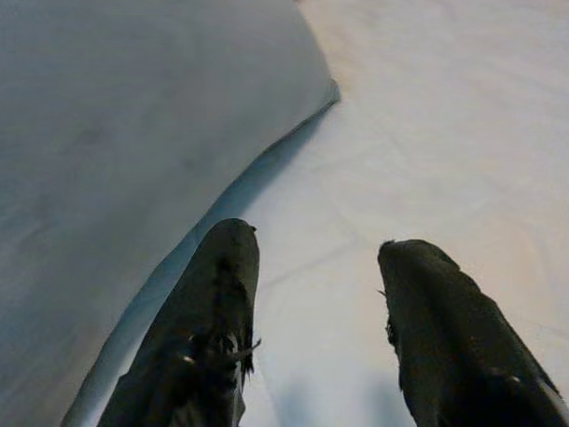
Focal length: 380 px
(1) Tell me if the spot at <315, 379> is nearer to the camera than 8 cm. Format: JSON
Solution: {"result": false}
